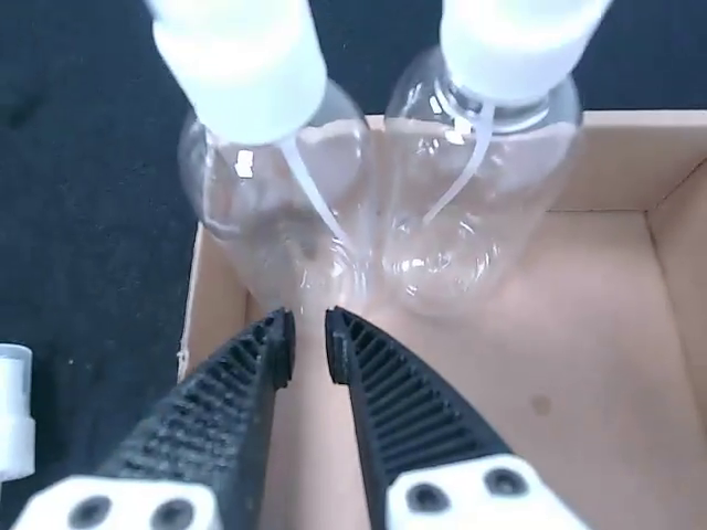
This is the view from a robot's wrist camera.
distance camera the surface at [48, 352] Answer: 17.8 cm
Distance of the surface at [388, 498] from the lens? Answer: 7.5 cm
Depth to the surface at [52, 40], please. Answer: 23.0 cm
